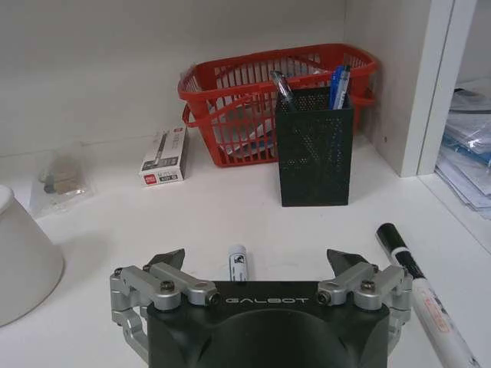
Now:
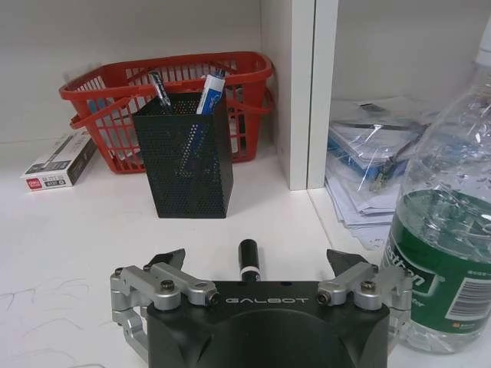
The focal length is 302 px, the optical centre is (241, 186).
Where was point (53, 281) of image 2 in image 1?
[210, 265]
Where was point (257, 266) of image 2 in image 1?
[406, 247]
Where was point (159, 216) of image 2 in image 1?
[283, 205]
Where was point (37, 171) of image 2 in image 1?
[152, 167]
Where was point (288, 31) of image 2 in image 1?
[416, 23]
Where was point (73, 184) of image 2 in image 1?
[183, 178]
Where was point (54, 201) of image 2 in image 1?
[172, 194]
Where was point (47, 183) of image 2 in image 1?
[161, 178]
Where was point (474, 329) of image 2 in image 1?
out of view
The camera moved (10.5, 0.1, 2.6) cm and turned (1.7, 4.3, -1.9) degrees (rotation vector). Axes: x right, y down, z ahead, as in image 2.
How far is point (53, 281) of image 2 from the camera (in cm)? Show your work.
Same point in image 1: (210, 265)
Lens distortion: small
With the camera's turn undone = (210, 265) rotated by (-1.7, -4.3, 1.9) degrees = (184, 274)
Parallax in x = 184 - 53 = 131 px
Pixels from centre = 184 - 241 = -57 px
Depth = (focal length * move right - pixels from centre * move ahead) / parallax = (302 * 10.5 - (-57) * 2.6) / 131 = (3171 - (-148.2)) / 131 = 3319.2 / 131 = 25.3 cm
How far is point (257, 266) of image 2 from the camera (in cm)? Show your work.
Same point in image 1: (406, 247)
Lens distortion: small
With the camera's turn undone = (406, 247) rotated by (-1.7, -4.3, 1.9) degrees = (376, 259)
Parallax in x = 376 - 257 = 119 px
Pixels from centre = 376 - 241 = 135 px
Depth = (focal length * move right - pixels from centre * move ahead) / parallax = (302 * 10.5 - 135 * 2.6) / 119 = (3171 - 351) / 119 = 2820 / 119 = 23.7 cm
